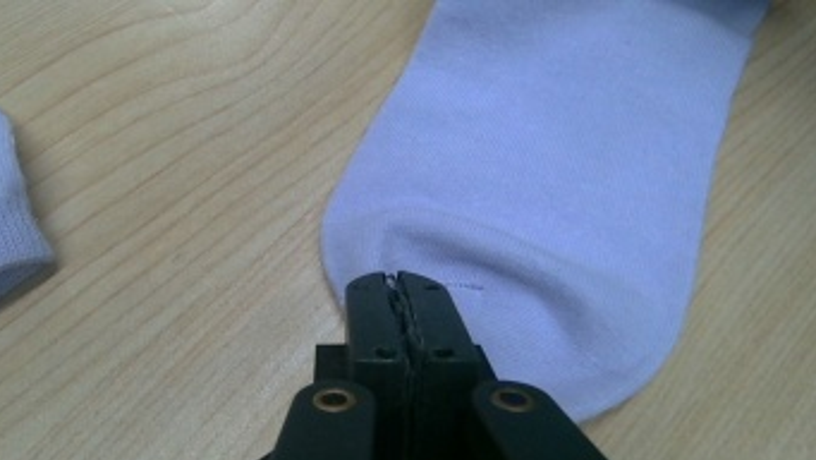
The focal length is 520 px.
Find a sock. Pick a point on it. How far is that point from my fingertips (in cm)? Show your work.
Where the fingertips would meet: at (382, 322), depth ≈ 11.4 cm
Sock: at (522, 190), depth ≈ 11.5 cm
Ahead = object depth - fingertip depth = 11.5 - 11.4 = 0.1 cm
Right of the fingertips ≈ 3.1 cm
Down from the fingertips ≈ -2.9 cm
Distance = sqrt(ahead^2 + right^2 + down^2) = sqrt(0.1^2 + 3.1^2 + (-2.9)^2) = 4.2 cm
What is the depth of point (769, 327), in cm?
11.7
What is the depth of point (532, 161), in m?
0.12
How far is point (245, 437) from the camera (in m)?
0.11
